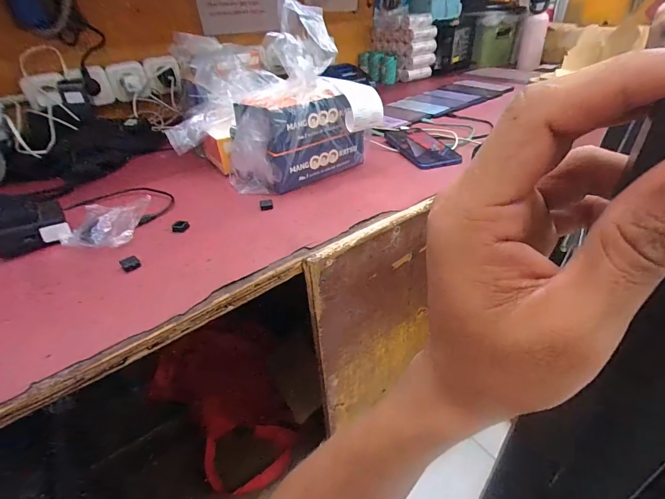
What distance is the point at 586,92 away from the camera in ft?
0.310

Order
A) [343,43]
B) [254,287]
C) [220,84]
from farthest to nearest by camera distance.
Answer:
[343,43] → [220,84] → [254,287]

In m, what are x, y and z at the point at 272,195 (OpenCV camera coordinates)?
(-0.090, -0.080, 0.515)

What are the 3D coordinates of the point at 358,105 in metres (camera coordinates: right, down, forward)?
(0.039, -0.213, 0.509)

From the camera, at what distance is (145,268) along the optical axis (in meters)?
0.416

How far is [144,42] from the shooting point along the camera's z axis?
3.041ft

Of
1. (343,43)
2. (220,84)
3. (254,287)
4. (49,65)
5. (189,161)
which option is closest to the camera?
(254,287)

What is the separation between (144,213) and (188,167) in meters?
0.216

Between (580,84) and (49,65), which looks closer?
(580,84)

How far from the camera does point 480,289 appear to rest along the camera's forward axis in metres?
0.113

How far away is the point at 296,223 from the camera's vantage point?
0.444m

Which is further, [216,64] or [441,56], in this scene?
[441,56]

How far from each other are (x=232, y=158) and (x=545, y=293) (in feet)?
1.722

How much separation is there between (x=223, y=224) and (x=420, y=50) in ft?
3.394

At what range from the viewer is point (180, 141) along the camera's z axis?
585 mm

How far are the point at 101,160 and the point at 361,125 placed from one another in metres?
0.546

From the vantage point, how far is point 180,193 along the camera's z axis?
0.551m

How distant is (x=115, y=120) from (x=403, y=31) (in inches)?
35.92

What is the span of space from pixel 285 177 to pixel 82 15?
0.741 m

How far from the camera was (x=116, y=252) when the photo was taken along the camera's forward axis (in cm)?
40.2

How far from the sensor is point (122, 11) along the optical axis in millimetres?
865

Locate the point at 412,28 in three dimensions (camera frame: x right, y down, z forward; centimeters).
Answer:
(25.7, -71.1, 111.2)

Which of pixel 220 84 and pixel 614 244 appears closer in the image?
pixel 614 244
